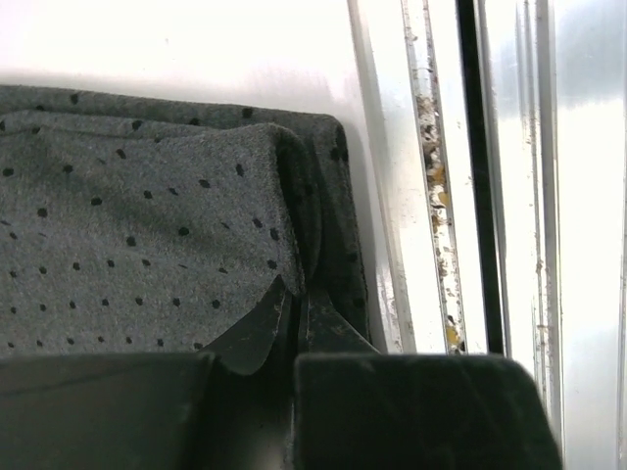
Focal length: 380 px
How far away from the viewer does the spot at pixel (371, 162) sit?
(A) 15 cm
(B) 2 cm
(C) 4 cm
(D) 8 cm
(A) 15 cm
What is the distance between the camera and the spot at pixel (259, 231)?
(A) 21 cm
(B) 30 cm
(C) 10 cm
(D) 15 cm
(D) 15 cm
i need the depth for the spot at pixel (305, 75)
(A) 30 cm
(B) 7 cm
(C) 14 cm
(C) 14 cm
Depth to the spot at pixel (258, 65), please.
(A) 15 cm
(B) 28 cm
(A) 15 cm
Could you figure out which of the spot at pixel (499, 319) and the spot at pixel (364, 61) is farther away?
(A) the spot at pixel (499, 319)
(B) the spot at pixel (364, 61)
(A) the spot at pixel (499, 319)
